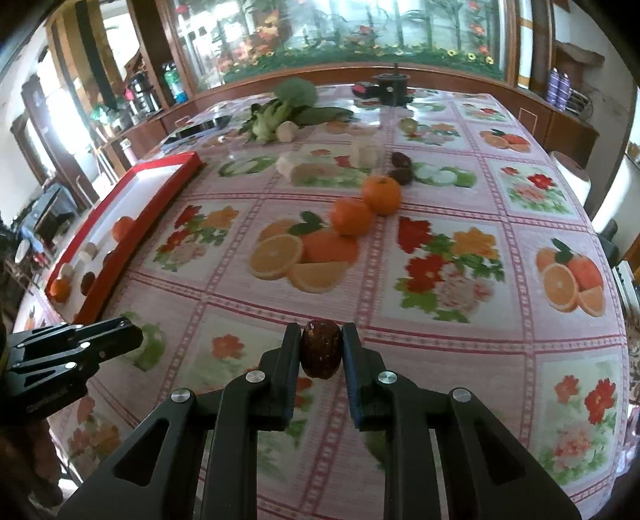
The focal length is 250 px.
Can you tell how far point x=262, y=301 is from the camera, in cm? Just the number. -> 17.4
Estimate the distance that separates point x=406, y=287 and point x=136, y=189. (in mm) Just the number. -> 462
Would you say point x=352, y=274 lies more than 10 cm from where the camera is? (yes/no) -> Yes.
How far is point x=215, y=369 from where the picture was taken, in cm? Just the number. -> 14.7
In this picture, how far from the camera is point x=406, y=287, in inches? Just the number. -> 6.4
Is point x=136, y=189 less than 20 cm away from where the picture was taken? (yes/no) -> No.
